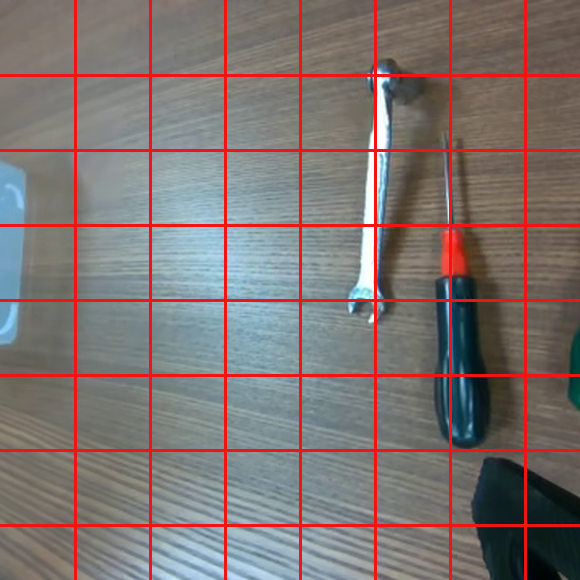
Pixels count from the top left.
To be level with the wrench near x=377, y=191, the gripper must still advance 18.7 centimetres.
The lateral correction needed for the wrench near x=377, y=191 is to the right.
